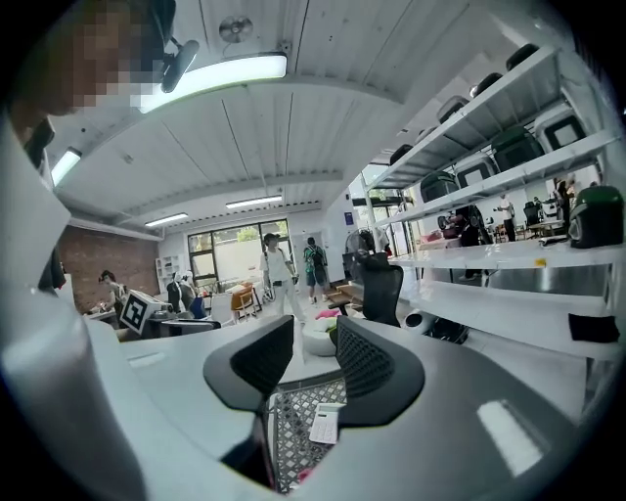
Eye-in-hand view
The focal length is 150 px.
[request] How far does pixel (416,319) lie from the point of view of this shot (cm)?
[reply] 123.4 centimetres
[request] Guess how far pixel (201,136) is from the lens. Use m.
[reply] 1.334 metres
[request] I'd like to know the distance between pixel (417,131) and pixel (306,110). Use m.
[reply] 5.587 metres
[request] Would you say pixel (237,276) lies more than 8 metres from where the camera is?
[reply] nope
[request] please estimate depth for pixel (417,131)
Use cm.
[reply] 409.8 centimetres
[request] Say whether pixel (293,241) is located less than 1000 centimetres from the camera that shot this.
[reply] yep
